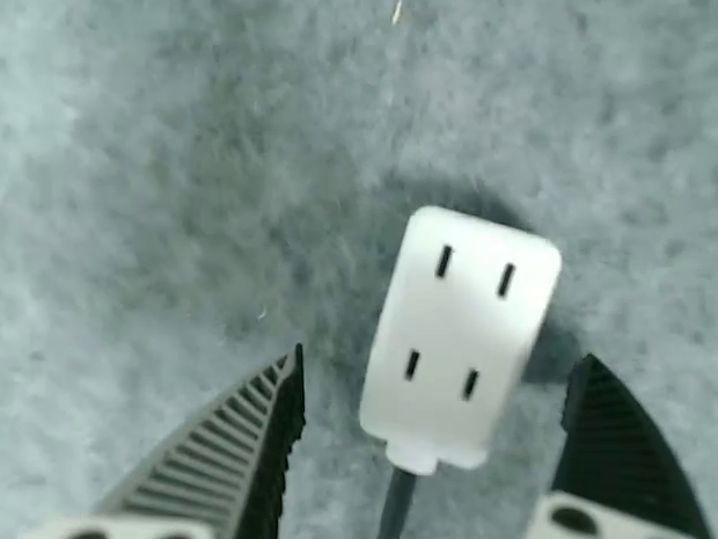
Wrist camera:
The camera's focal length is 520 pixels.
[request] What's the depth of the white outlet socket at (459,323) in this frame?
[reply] 101 mm from the camera.
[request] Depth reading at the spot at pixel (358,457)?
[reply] Estimated at 138 mm.
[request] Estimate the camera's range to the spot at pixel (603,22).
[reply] 108 mm, roughly.
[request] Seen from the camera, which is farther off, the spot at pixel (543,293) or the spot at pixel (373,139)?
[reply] The spot at pixel (373,139) is more distant.
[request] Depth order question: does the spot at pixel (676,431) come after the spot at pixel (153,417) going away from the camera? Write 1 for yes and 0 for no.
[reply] 0
